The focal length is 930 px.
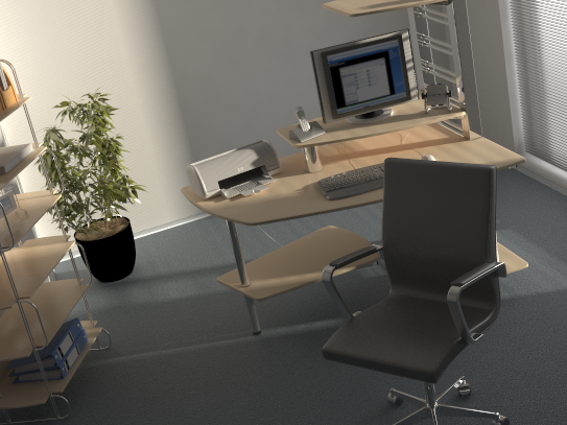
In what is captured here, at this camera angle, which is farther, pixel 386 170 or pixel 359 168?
pixel 359 168

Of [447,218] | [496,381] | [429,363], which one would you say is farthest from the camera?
[496,381]

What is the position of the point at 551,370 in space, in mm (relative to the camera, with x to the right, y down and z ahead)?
(1161, 684, 3953)

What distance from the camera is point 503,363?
407 centimetres

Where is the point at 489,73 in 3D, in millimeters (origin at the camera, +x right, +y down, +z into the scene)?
(1361, -920, 6010)

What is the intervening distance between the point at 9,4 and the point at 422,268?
10.4ft

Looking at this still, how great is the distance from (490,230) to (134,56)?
3.11 m

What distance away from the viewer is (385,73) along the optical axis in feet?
15.1

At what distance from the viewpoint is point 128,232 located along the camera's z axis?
18.4 feet

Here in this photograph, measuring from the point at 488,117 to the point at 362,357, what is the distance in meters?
3.26

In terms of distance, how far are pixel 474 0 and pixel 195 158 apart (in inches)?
82.7

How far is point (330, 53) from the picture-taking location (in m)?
4.51

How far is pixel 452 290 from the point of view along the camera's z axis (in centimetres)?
320

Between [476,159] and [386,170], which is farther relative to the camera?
[476,159]

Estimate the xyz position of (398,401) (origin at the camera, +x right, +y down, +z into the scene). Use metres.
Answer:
(0.49, 0.80, 3.94)

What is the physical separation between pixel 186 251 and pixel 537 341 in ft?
8.08

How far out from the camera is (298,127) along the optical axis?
463cm

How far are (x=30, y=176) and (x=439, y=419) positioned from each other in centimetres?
320

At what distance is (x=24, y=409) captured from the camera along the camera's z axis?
4.57 meters

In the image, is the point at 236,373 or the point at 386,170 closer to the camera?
the point at 386,170

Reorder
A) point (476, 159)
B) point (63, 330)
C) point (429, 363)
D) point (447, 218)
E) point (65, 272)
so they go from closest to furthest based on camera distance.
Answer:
point (429, 363)
point (447, 218)
point (476, 159)
point (63, 330)
point (65, 272)

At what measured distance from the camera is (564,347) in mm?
4084

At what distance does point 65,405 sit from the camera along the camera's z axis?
14.9 feet
